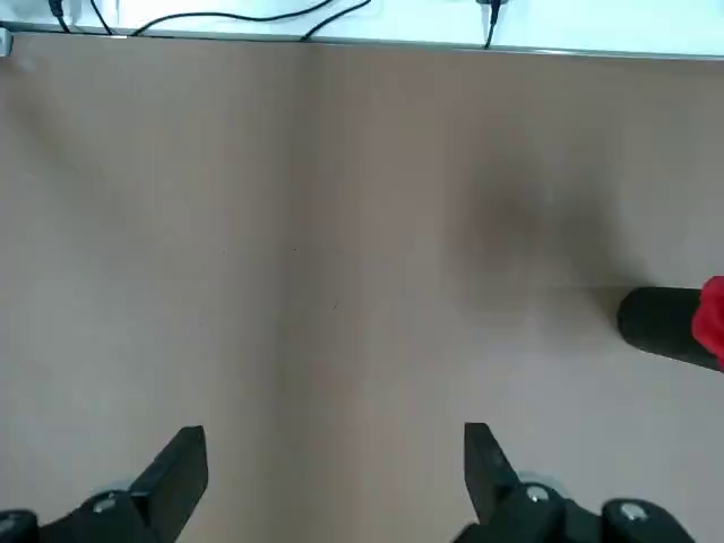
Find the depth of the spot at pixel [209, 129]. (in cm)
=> 63.4 cm.
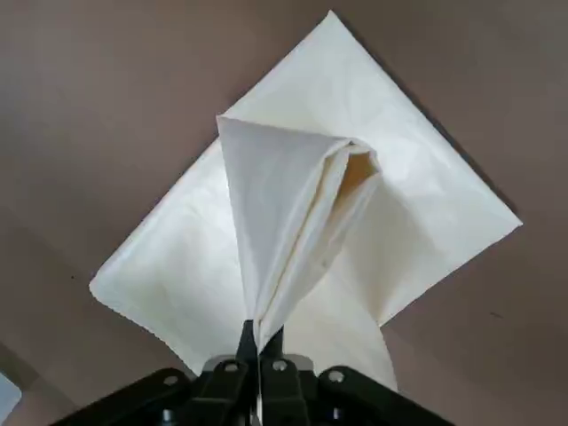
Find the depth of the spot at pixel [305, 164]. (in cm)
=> 14.2 cm.
